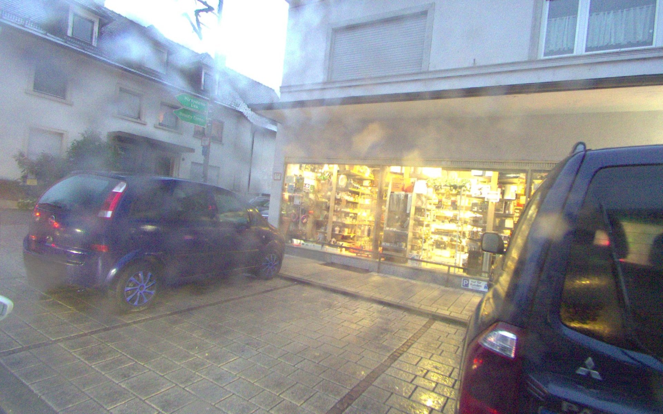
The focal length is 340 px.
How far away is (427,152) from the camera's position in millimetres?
7530

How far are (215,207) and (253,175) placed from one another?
670 inches

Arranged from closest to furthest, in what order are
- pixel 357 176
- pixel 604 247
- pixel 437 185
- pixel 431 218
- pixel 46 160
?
pixel 604 247
pixel 437 185
pixel 431 218
pixel 357 176
pixel 46 160

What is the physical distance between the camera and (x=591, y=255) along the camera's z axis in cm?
101

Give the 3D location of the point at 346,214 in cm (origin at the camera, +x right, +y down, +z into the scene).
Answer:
(40, -6, 980)

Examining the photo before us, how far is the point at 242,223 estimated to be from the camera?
217 inches

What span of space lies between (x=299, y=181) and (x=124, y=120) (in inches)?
480

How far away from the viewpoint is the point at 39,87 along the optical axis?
14.0 metres

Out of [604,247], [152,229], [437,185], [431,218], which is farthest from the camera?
[431,218]

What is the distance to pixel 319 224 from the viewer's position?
35.8 feet

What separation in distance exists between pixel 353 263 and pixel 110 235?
17.9 feet

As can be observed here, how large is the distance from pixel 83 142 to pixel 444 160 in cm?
1428

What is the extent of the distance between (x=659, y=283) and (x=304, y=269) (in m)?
6.42

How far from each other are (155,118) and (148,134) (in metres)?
0.90

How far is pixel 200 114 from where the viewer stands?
729 cm

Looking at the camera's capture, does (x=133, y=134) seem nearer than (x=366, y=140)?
No

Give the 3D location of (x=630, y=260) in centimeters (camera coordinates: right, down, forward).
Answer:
(100, 14, 114)

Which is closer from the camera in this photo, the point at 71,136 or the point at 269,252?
the point at 269,252

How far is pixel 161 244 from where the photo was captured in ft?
13.5

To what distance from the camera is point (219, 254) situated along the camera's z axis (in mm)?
5013

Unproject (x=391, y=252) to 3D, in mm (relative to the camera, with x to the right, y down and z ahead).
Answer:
(1436, 843, 8311)

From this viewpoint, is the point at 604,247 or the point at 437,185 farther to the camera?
the point at 437,185

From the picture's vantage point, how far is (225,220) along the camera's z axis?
5.10 meters
